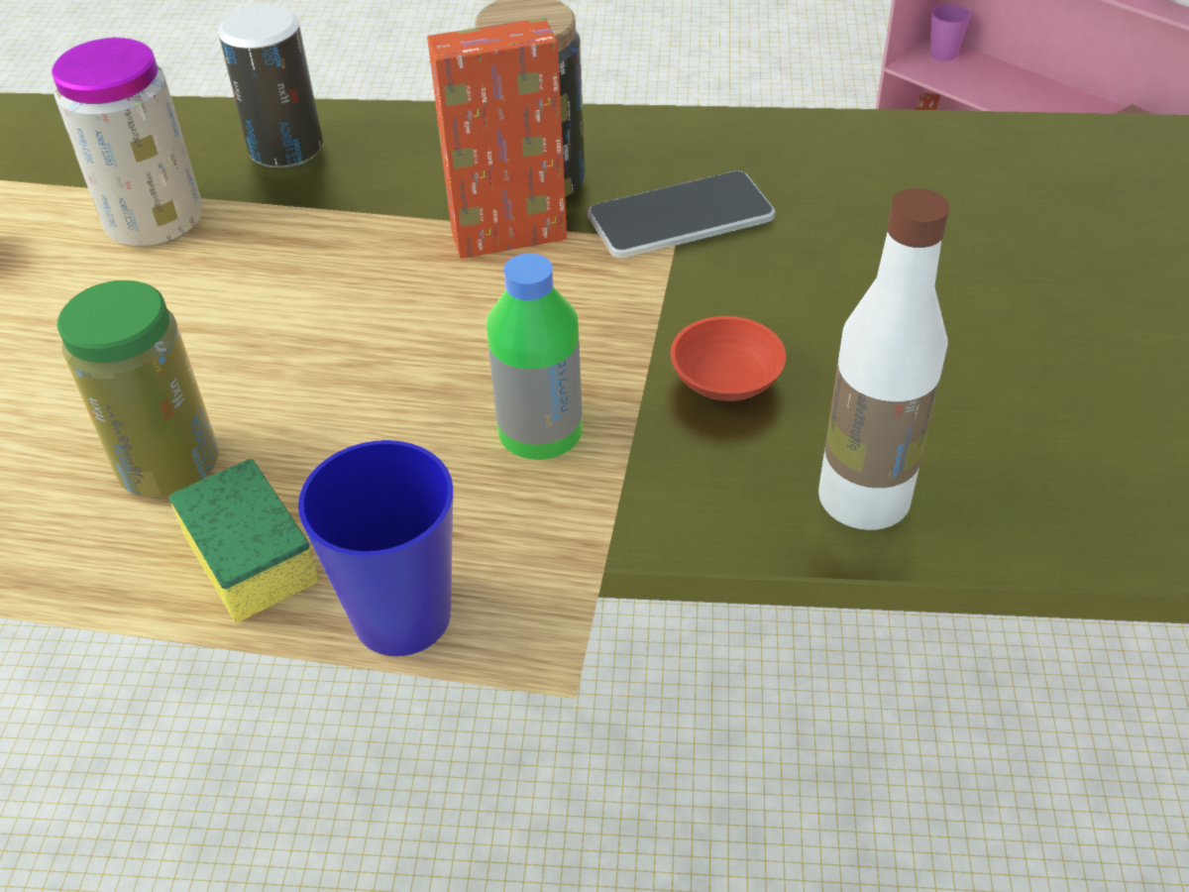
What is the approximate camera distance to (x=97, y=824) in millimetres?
1665

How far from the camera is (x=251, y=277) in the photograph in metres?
1.023

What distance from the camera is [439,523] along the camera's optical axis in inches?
27.35

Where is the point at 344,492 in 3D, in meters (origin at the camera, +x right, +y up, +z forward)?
(-0.145, -0.027, 0.747)

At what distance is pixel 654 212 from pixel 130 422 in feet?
1.500

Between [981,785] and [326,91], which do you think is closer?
[981,785]

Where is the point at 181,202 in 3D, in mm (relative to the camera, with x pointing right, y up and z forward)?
(-332, 196, 1039)

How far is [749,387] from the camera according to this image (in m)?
0.918

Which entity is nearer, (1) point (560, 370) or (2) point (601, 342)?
(1) point (560, 370)

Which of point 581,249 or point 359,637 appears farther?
point 581,249

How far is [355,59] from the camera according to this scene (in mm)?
2987

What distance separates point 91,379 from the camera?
2.556 ft

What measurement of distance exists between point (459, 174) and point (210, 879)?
1.048m

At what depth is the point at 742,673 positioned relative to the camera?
1801 millimetres

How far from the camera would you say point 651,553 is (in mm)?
820

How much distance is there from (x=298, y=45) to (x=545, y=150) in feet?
0.813

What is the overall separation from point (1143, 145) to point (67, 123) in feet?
2.915
